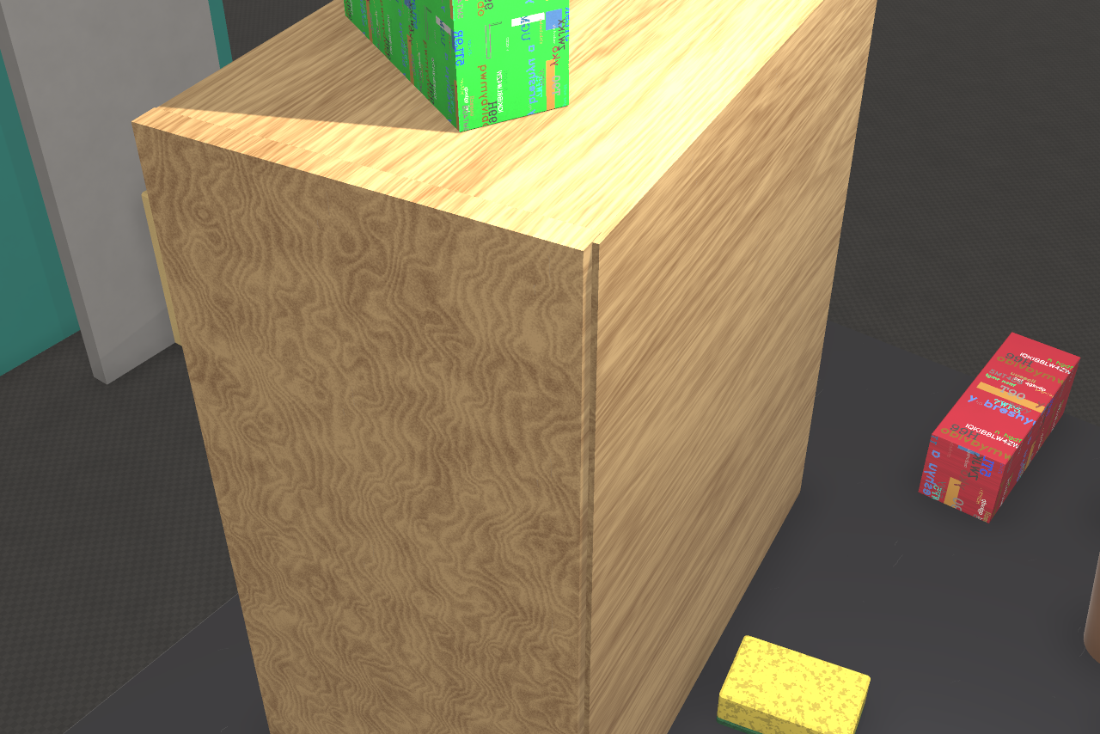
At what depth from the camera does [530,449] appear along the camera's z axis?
2.209ft

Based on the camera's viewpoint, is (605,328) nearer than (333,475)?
Yes

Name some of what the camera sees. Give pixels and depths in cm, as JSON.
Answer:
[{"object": "box", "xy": [998, 426], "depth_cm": 118.2}]

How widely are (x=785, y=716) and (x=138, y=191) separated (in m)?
1.608

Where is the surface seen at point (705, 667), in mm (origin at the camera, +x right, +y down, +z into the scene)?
(127, 245, 1062)

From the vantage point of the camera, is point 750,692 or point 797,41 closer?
point 797,41

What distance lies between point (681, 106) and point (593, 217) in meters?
0.121

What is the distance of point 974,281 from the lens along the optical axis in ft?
8.397

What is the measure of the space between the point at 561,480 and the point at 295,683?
0.367m

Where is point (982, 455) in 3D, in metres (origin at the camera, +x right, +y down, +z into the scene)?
(0.383, 0.078, 1.153)

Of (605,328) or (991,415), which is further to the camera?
(991,415)

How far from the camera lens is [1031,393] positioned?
121.9 centimetres

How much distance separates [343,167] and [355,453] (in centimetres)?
18.3

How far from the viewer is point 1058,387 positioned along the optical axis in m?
1.226

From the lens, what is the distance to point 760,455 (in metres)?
1.021

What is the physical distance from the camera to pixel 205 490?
2.107 meters

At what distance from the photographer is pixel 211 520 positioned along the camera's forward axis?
6.738ft

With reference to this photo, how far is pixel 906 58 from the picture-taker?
3.347 meters
